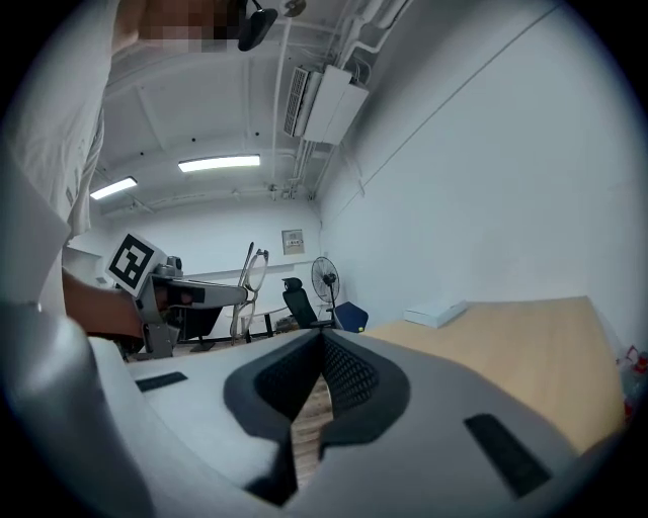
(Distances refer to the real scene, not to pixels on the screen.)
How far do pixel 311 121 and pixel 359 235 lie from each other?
4.980 ft

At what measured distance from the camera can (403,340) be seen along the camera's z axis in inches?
22.86

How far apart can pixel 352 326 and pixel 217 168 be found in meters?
3.197

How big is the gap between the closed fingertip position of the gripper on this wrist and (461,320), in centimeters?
87.2

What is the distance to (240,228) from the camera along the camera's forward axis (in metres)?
2.867

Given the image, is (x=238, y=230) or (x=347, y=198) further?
(x=238, y=230)

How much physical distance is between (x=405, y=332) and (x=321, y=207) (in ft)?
9.725

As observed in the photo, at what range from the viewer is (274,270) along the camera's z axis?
296.2 cm

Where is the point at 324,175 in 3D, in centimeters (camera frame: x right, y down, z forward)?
(-0.9, -152.0, 268.0)

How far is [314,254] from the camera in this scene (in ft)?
10.613

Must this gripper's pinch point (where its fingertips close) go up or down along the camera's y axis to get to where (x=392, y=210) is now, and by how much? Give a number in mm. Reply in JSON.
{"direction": "up", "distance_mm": 494}

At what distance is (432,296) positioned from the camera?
3.420 feet

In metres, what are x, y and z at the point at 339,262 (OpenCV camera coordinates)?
(0.257, 0.112, 2.653)

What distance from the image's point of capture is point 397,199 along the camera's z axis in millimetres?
1308

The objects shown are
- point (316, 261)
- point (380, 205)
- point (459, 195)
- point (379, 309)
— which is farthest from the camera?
point (316, 261)

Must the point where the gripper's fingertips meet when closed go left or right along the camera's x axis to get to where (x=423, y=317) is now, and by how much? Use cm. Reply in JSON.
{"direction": "right", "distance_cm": 51.5}

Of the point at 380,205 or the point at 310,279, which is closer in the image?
the point at 380,205

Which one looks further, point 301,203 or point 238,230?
point 301,203

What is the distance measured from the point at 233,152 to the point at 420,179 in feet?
8.867

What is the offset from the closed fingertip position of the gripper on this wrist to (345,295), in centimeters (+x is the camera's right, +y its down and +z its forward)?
(36.1, 62.7, 243.9)

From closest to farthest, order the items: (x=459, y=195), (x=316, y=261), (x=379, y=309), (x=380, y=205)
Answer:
(x=459, y=195) → (x=380, y=205) → (x=379, y=309) → (x=316, y=261)

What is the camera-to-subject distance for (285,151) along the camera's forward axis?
2.148m

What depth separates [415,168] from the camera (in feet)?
3.441

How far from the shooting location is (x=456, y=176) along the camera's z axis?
756mm

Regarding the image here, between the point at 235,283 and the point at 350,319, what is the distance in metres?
2.436

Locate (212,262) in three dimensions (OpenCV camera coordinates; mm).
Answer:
(-2218, 126, 2606)

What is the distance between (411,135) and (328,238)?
2.237m
